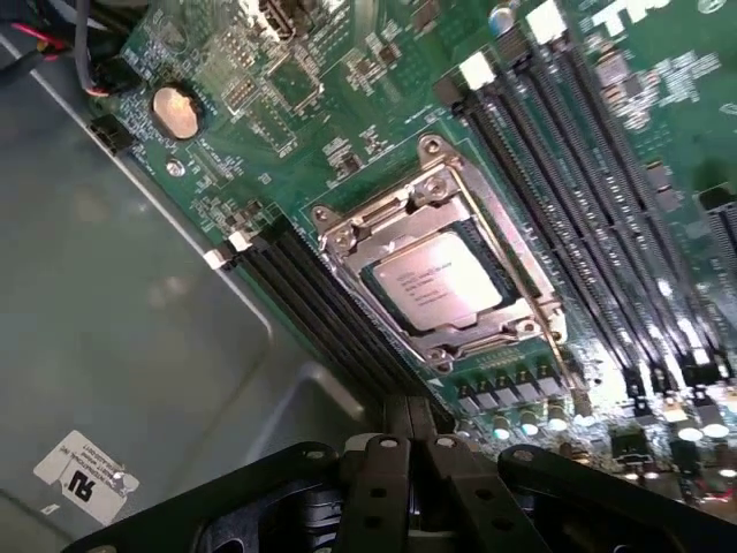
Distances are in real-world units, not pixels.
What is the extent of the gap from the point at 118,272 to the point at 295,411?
0.348ft

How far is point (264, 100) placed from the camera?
167 mm

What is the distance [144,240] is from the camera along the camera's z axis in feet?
0.647

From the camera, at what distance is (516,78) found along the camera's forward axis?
0.412ft

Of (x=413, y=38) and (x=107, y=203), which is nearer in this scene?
(x=413, y=38)

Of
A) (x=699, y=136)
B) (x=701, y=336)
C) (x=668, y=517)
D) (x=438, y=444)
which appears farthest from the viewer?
(x=701, y=336)

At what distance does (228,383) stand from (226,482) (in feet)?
0.393

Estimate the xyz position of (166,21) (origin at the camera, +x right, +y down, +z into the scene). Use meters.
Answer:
(-0.072, -0.094, 0.161)

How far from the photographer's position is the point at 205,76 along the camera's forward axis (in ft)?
0.554

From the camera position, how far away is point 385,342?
22.0cm

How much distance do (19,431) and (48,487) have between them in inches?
0.79

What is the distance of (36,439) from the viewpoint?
0.143 m

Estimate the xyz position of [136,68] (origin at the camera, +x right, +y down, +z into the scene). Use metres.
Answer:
(-0.091, -0.084, 0.176)

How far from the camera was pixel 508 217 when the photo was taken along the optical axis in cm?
16.2

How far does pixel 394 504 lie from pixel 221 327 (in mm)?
152

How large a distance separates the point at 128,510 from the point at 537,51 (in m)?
0.194

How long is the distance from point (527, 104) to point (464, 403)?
141 mm

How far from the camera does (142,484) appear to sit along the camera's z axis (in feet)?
0.531

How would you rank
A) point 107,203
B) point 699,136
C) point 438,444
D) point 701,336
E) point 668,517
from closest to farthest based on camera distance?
point 668,517, point 438,444, point 699,136, point 701,336, point 107,203

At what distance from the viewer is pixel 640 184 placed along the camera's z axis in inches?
5.60

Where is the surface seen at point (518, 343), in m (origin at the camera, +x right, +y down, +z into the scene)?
(0.066, 0.027, 0.197)

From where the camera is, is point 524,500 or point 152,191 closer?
point 524,500

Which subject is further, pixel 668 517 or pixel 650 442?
pixel 650 442
